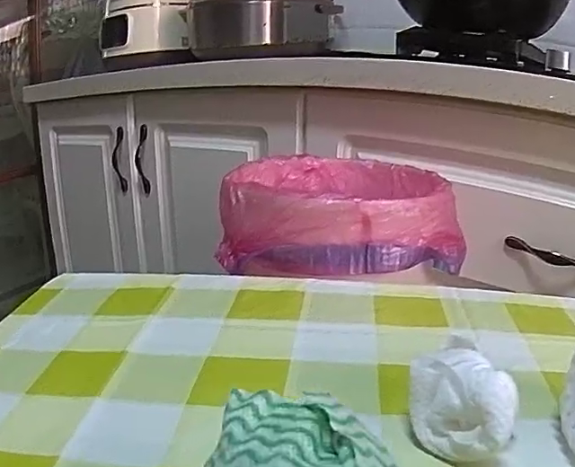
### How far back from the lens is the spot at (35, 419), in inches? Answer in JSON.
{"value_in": 11.6}

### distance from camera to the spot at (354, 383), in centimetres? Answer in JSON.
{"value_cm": 33.1}

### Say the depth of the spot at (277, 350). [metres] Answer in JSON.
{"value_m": 0.372}

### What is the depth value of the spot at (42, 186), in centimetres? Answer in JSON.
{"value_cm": 134.7}

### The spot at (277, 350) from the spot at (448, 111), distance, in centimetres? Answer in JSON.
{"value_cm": 41.8}

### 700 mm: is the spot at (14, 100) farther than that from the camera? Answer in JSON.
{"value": true}

